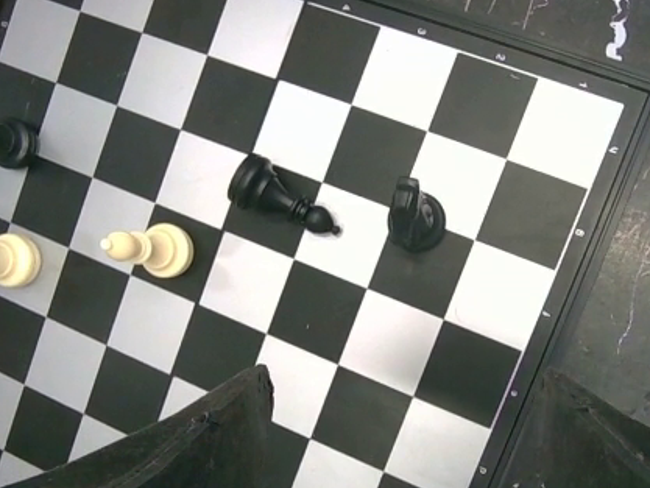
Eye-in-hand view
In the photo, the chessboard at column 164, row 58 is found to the left of the gripper.
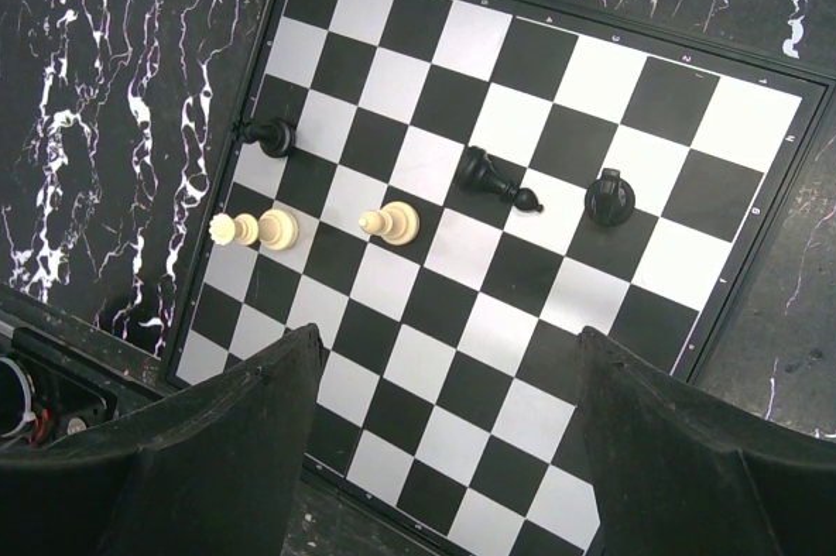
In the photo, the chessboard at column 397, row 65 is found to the left of the gripper.
